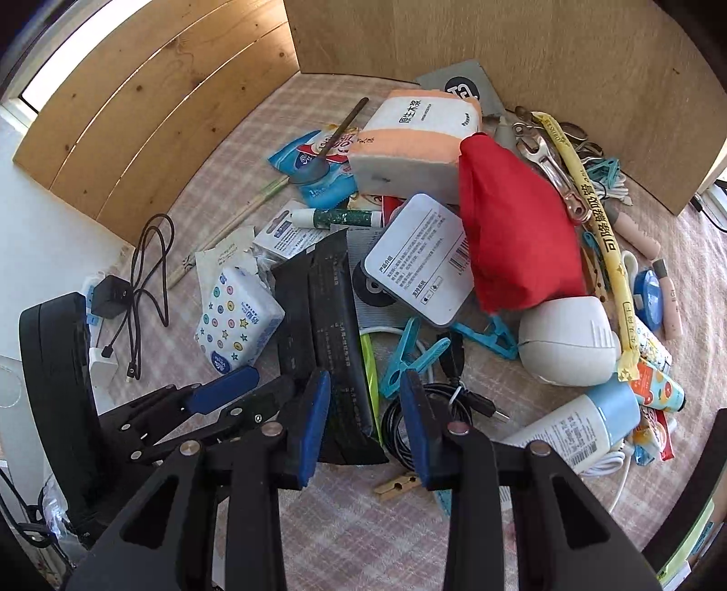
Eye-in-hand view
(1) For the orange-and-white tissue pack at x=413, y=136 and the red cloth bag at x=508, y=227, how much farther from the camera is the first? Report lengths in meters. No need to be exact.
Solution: approximately 0.05 m
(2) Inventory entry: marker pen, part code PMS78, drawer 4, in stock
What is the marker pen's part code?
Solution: PMS78
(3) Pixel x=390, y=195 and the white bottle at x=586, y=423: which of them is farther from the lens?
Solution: pixel x=390, y=195
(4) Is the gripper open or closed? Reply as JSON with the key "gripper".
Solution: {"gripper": "open"}
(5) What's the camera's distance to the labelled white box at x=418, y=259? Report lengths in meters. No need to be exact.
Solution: approximately 0.17 m
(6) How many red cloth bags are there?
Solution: Just one
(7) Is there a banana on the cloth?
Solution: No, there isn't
